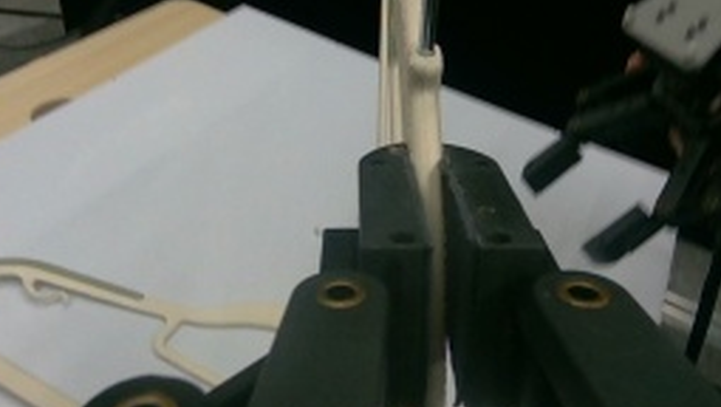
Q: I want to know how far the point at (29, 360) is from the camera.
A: Depth: 35.4 cm.
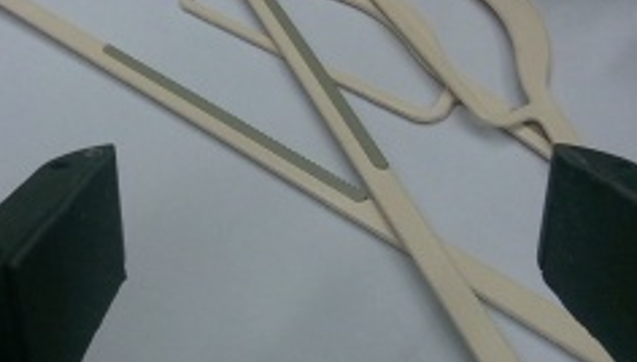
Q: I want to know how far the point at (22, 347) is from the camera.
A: Depth: 6.7 cm.
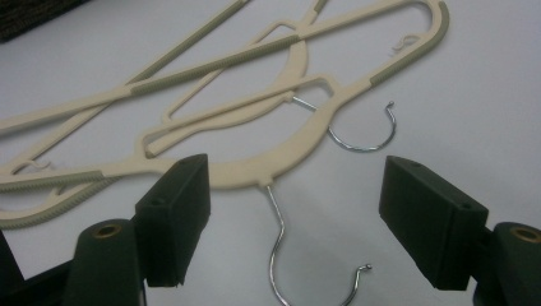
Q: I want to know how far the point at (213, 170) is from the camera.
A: Depth: 18.6 cm.
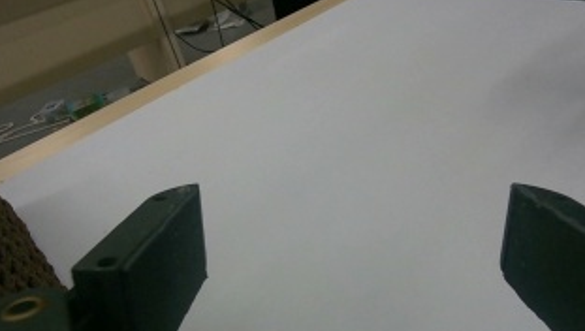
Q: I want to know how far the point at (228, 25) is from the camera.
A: Depth: 210.2 cm.
